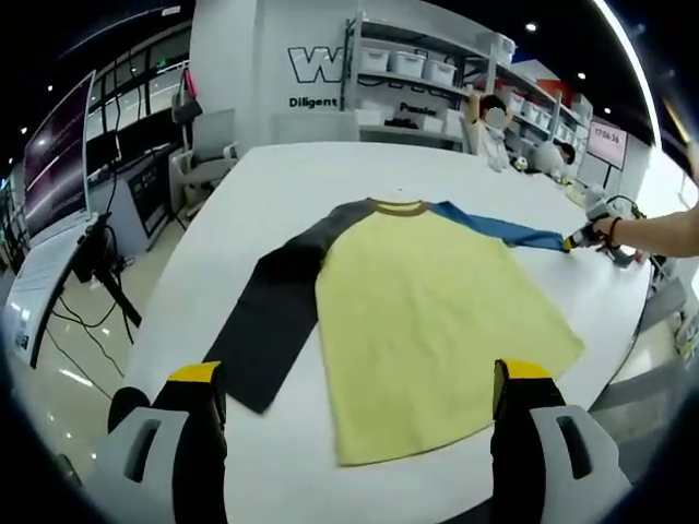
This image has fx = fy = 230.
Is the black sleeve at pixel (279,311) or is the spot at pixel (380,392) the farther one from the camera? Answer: black sleeve at pixel (279,311)
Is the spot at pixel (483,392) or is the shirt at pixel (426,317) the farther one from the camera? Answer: shirt at pixel (426,317)
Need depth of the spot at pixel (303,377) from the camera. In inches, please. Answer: 7.9
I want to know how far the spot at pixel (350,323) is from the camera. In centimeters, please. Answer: 24.9
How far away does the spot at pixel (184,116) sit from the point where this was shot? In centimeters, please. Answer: 143.7
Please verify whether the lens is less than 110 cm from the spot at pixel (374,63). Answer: No
